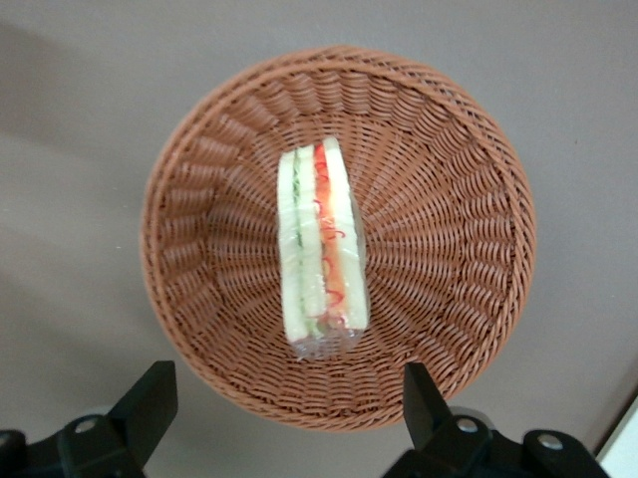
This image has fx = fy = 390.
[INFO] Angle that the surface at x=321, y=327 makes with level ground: 14°
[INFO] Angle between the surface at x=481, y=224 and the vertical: 27°
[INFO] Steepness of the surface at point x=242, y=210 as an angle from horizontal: 10°
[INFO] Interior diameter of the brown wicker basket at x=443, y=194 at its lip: 27.4 cm
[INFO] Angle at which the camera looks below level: 79°
